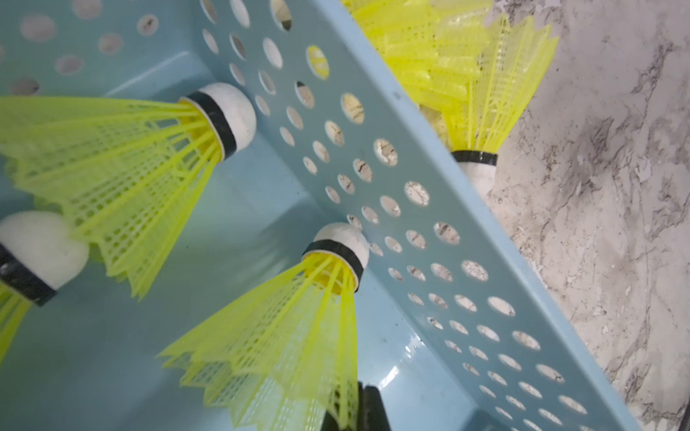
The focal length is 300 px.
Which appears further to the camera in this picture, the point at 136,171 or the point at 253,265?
the point at 253,265

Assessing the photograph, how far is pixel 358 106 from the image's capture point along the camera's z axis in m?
0.093

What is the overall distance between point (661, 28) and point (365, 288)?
1.277 ft

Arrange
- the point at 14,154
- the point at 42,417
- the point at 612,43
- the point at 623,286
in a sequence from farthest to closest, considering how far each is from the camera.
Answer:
the point at 612,43
the point at 623,286
the point at 42,417
the point at 14,154

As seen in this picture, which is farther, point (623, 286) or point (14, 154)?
point (623, 286)

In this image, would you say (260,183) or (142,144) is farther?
(260,183)

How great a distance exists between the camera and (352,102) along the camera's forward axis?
92 millimetres

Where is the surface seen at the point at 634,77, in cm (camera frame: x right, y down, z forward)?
(25.8, -11.5, 26.7)

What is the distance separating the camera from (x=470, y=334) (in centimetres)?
12.4

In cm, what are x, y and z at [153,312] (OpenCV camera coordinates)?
(-7.6, 3.7, 11.8)

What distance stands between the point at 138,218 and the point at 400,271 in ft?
0.332

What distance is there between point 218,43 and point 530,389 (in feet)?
0.590

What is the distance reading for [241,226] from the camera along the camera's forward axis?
0.134 m

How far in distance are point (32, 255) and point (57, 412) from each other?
5.8 cm

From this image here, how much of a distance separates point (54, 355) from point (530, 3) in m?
0.339

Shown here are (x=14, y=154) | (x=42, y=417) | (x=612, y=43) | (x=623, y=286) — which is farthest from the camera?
(x=612, y=43)

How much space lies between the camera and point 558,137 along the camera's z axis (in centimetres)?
22.3

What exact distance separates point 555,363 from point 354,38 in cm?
11.2

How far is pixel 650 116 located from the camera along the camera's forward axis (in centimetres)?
26.8

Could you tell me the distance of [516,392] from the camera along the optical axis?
0.127 metres

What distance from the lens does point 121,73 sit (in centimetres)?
12.0

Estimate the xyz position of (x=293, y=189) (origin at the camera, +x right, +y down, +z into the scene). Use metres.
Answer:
(-0.025, -0.011, 0.145)

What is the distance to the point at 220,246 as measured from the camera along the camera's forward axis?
0.427 ft
